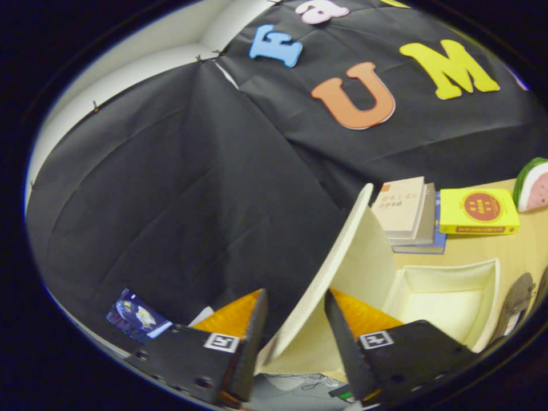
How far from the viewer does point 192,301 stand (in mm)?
731

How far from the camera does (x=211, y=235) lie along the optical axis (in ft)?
2.676

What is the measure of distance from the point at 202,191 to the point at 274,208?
1.191ft

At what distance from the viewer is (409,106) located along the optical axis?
474 mm

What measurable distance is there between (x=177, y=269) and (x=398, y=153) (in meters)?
1.171

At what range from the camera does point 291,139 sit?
0.922 m

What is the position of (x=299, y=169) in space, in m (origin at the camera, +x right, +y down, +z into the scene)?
(0.132, -0.214, 0.938)

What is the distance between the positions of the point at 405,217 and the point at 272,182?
2.078 feet

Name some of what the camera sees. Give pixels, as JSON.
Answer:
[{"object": "table", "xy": [535, 239]}, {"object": "cream storage box", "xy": [486, 302]}]

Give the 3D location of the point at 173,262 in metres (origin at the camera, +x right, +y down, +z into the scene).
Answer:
(-0.479, 0.296, 0.722)

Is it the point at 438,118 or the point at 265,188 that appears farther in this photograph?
the point at 265,188

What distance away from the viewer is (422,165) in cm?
58.3

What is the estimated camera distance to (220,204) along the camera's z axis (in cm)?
84.8

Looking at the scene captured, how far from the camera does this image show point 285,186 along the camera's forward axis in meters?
0.919

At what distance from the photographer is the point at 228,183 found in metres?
0.853

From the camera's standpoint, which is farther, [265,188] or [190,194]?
[265,188]

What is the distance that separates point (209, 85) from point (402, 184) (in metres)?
1.160

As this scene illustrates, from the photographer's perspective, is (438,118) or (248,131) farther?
(248,131)
